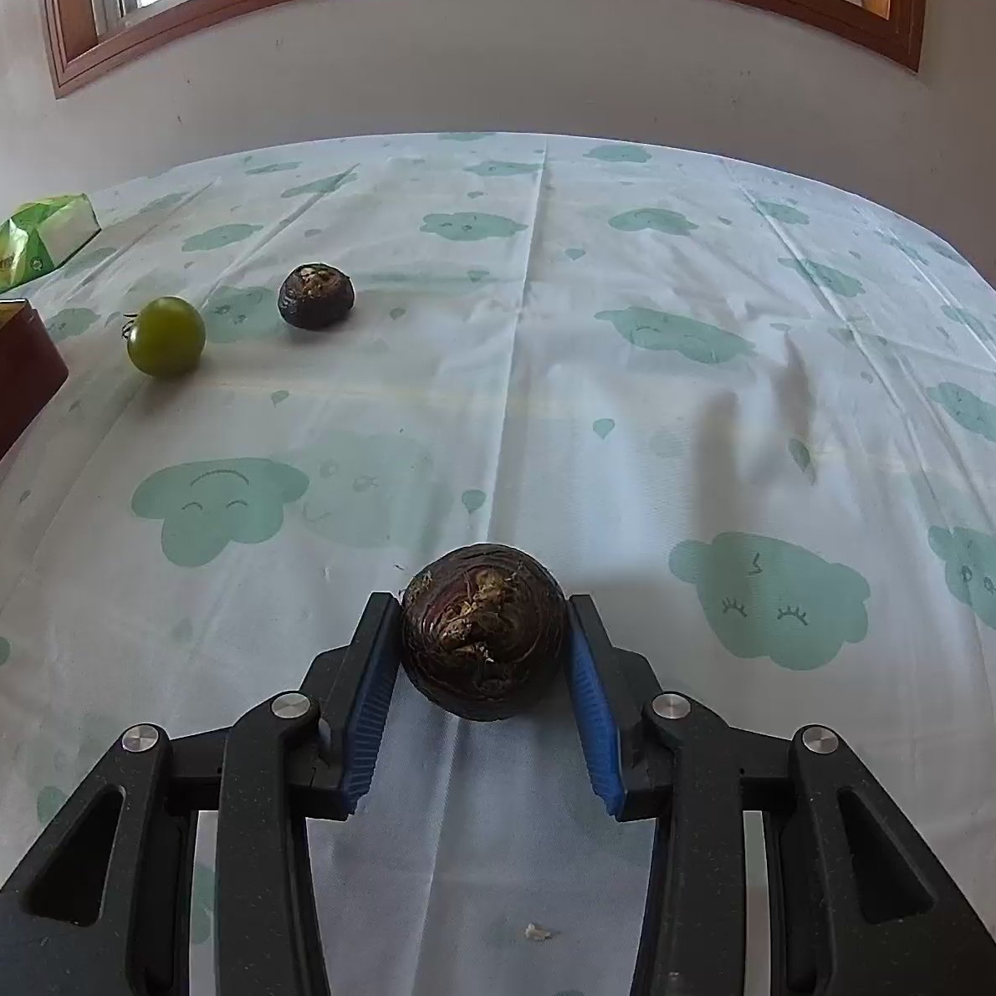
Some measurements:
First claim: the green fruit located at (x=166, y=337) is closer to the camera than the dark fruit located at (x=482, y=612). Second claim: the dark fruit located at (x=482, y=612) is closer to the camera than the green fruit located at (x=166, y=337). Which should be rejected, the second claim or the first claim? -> The first claim.
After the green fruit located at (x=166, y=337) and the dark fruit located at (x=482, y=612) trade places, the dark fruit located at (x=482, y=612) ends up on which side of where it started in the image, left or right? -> Left.
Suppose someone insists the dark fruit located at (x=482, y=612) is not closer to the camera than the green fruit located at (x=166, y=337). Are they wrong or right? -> Wrong.
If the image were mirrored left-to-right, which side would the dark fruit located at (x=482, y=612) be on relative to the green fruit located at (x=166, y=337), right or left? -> Left.
